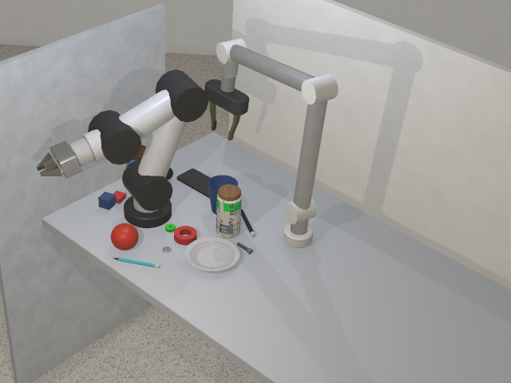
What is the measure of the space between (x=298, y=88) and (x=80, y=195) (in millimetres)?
1015

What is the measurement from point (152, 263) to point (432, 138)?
81.8 cm

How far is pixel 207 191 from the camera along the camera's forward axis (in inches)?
104.07

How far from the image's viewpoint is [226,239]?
244.9 cm

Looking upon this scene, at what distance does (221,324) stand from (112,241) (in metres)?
0.398

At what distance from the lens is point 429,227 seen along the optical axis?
2.580m

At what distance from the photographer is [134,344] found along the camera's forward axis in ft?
10.934

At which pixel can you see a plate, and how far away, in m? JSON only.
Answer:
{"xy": [211, 254], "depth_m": 2.414}

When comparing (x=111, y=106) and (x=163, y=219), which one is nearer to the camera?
(x=163, y=219)

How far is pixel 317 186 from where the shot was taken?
282.9cm

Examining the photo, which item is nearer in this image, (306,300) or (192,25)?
(306,300)

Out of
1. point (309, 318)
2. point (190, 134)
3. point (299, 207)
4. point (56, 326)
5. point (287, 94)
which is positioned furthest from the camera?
point (190, 134)

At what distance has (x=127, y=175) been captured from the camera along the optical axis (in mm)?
2482

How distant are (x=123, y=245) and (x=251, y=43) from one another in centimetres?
78.7

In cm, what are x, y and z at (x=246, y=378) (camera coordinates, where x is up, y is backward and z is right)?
(-66.4, -321.9, -3.3)

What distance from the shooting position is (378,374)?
6.850ft

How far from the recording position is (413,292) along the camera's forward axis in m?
2.331

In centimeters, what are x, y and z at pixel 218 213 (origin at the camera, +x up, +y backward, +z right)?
(-5.9, -244.3, -10.0)
